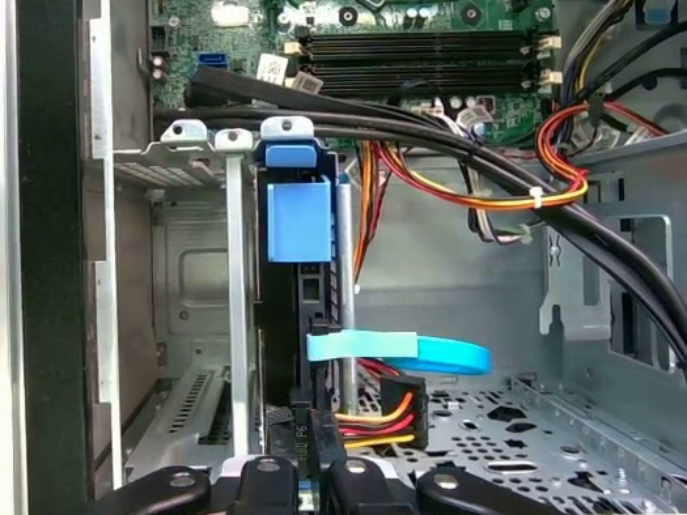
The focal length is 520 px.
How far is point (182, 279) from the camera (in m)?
0.32
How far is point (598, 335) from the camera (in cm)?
26.9
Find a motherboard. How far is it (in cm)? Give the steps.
Pixel: (382, 4)
Edges: (152, 25), (552, 25)
Span in the image = 552 - 152 = 400 px
Real span ≈ 24.4 cm
Depth = focal length * real span / span in the image = 520 * 24.4 / 400 = 31.7 cm
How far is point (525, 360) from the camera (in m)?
0.33
